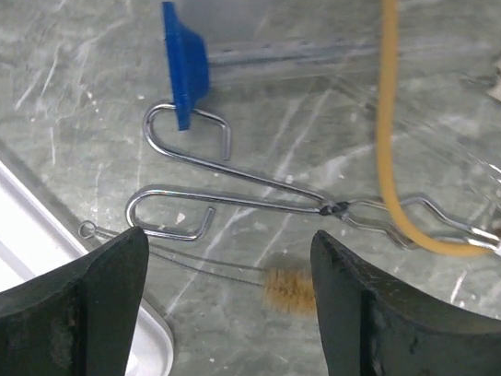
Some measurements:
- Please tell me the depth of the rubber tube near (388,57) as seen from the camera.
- About 22.3 centimeters
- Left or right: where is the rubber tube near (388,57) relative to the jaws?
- Right
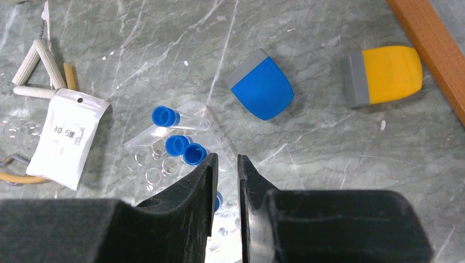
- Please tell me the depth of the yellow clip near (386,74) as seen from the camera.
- About 18.2 centimeters
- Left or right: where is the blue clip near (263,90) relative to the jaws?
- Right
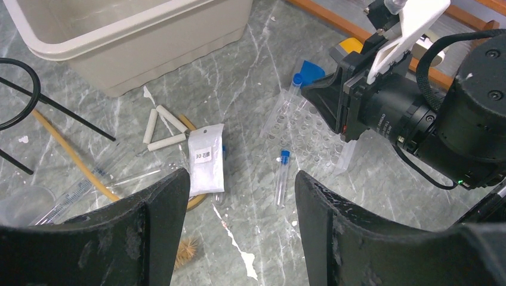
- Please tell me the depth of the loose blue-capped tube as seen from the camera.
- About 38.3 centimeters
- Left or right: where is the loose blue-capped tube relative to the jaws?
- Right
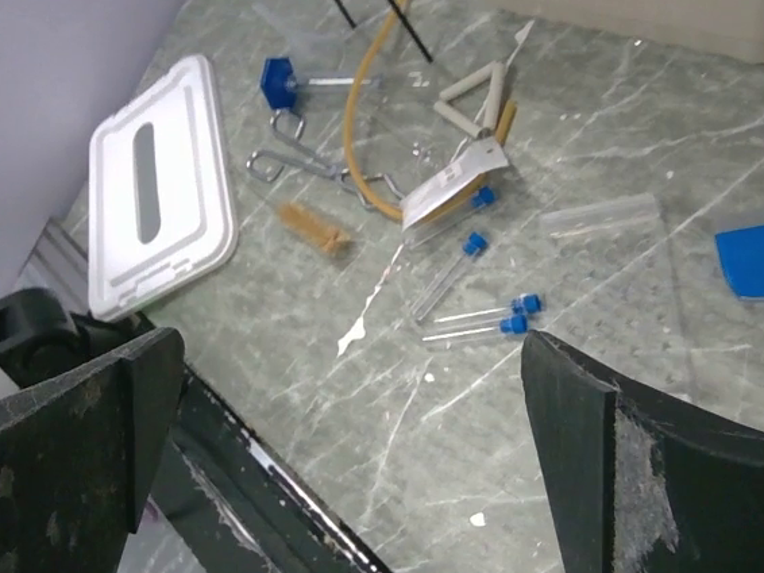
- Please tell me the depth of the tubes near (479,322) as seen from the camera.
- About 44.7 centimeters
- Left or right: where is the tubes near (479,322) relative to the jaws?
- Right
